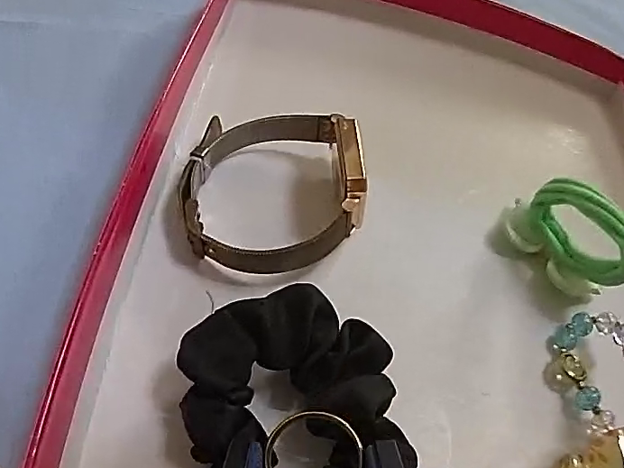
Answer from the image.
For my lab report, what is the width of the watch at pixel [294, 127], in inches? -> Around 2.2 in, I'd say.
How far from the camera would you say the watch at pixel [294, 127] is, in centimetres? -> 18.1 cm, roughly.
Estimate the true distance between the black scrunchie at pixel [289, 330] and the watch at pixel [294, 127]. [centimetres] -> My estimate is 7.9 cm.
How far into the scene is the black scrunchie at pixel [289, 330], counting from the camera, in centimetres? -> Maybe 13.9 cm.
